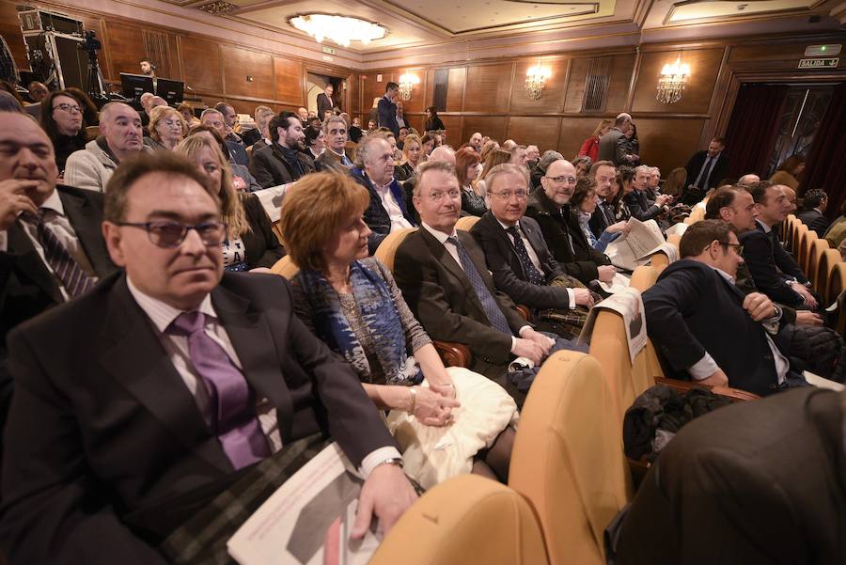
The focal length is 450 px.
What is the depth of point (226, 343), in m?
0.89
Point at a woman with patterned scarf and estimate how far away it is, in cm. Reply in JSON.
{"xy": [390, 339], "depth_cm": 132.9}
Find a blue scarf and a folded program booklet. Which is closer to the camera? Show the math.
Blue scarf: pixel (371, 318), depth ≈ 130.5 cm
Folded program booklet: pixel (307, 519), depth ≈ 74.3 cm
Compare the depths: 74.3 < 130.5
Closer to the camera: folded program booklet
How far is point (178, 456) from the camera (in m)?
0.78
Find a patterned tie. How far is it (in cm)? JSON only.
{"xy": [224, 392], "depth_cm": 83.1}
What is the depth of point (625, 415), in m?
1.10
